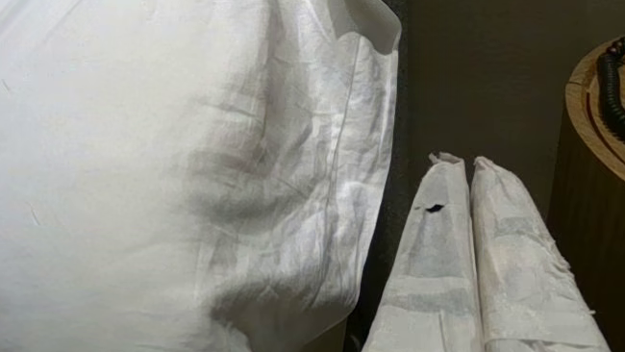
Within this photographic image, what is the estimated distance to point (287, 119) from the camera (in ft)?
1.274

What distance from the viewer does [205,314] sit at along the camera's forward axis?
279mm

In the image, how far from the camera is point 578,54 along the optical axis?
2.301 ft

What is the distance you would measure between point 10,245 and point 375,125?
0.720 feet

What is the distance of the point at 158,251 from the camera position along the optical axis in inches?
11.29

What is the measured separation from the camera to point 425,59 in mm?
739

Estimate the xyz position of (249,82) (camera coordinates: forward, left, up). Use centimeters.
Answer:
(35.7, 3.2, 5.1)

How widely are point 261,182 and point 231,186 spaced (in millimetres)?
25

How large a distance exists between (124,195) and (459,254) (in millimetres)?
223

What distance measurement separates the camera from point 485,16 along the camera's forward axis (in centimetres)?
69.7

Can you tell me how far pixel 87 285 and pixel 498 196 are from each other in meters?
0.211

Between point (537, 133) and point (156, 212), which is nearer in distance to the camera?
point (156, 212)

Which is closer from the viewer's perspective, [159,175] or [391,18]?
[159,175]

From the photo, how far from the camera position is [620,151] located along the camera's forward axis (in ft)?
1.314

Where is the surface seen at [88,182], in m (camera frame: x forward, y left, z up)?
(0.303, 0.098, -0.003)

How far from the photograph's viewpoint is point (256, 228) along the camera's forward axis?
13.15 inches

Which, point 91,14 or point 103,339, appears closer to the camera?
point 103,339

